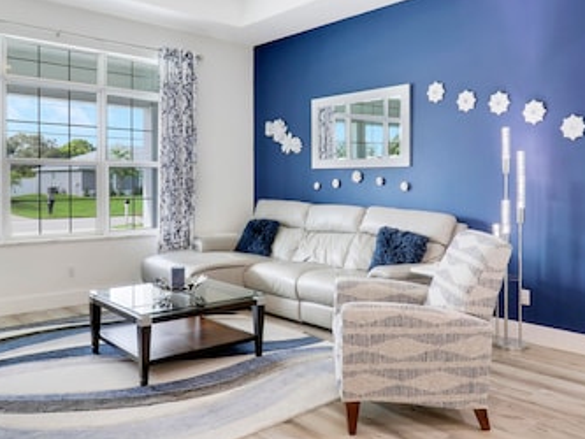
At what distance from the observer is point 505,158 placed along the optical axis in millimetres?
4177

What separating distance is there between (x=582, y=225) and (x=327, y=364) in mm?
2080

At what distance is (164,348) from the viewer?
3768mm

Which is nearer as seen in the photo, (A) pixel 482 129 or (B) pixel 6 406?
(B) pixel 6 406

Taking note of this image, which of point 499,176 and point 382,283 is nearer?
point 382,283

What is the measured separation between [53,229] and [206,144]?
1.84 m

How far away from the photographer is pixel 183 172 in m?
6.19

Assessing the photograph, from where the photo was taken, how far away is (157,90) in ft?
20.5

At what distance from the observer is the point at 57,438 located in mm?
2828

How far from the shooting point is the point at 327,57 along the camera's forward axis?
5.90 meters

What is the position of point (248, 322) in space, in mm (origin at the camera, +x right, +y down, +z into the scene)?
(-367, 879, 4944)

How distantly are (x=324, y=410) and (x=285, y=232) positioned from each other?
9.84ft

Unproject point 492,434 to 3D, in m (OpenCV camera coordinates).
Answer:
(0.99, 1.05, 2.76)

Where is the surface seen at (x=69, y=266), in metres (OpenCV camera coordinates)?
(-2.17, 0.45, 5.72)

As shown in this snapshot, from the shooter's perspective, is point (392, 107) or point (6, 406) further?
point (392, 107)

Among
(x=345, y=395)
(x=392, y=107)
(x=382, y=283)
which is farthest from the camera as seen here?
(x=392, y=107)

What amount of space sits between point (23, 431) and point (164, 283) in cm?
154

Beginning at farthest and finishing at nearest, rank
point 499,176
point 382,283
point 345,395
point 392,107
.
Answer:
point 392,107, point 499,176, point 382,283, point 345,395

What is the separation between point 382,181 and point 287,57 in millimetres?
2020

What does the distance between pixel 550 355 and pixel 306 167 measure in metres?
3.21

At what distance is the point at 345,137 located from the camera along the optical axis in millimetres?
5742

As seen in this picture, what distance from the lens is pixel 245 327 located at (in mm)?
4773

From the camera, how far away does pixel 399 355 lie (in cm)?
278
